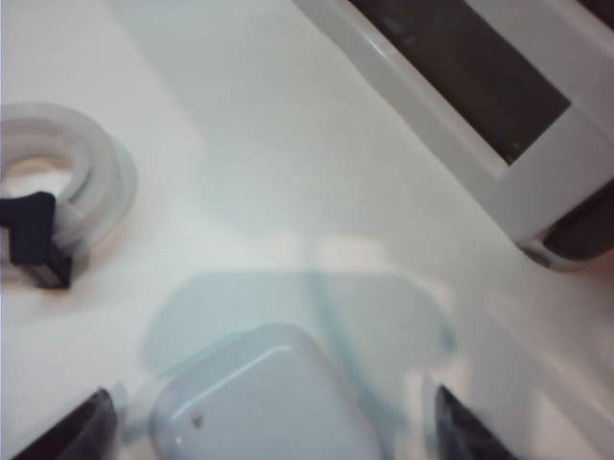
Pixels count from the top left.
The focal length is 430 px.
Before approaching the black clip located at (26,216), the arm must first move 62 mm left and 30 mm up.
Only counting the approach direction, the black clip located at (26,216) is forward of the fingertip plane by 30 mm.
